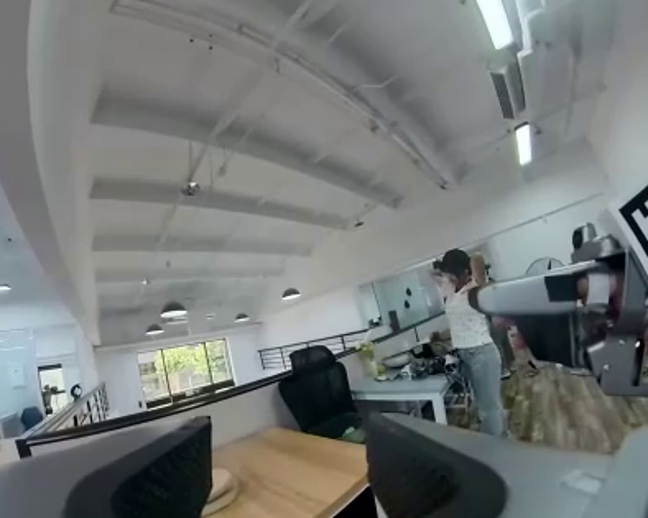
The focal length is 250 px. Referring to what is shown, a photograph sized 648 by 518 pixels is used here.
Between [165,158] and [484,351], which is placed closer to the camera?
[484,351]

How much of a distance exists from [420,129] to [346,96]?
166.3cm

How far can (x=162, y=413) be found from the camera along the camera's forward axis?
2.995ft

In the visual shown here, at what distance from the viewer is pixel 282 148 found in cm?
344.1

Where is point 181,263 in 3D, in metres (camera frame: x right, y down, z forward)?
(-3.332, 0.038, 5.315)

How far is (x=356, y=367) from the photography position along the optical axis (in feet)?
6.53

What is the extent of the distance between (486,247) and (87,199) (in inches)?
277.84

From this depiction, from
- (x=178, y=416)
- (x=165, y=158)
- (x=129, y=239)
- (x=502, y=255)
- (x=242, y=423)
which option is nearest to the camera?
(x=178, y=416)

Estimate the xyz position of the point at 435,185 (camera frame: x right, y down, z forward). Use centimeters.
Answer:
(246.1, -167.9, 539.7)

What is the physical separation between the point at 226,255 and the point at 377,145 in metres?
4.16

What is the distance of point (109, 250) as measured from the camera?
12.114 feet

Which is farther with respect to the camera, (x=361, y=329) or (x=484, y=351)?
(x=361, y=329)

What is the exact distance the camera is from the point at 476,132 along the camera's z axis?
379.3cm

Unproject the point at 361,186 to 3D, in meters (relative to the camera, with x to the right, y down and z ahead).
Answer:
(0.718, -1.403, 4.832)

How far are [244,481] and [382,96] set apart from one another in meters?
3.59

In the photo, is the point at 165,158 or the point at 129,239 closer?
the point at 165,158

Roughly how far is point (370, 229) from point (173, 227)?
4.61m

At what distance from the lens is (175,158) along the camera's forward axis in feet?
9.64

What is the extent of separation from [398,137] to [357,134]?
64.5cm

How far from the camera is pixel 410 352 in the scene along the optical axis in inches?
77.74

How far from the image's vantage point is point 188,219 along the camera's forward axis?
14.100ft

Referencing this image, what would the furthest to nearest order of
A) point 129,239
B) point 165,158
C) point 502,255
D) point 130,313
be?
point 130,313, point 502,255, point 129,239, point 165,158

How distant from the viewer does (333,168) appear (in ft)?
13.93
